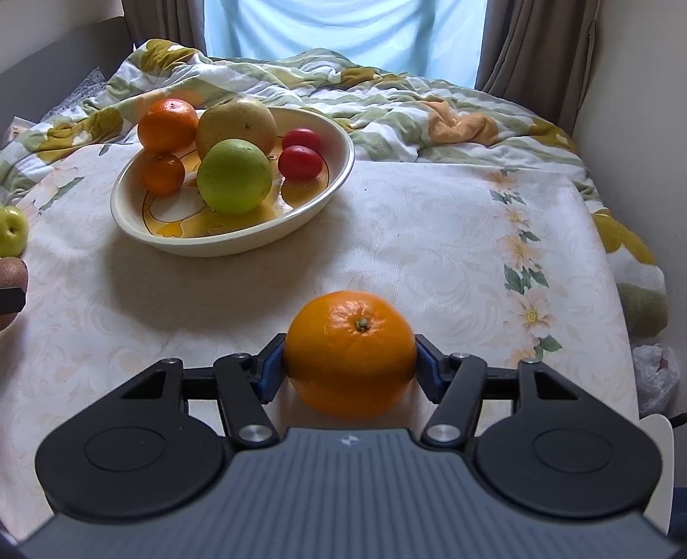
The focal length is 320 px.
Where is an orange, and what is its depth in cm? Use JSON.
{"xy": [350, 353], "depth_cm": 10.3}
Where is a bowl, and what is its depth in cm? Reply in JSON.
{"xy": [129, 207], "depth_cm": 20.6}
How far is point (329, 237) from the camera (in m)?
0.219
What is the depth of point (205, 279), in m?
0.190
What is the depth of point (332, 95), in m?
0.874
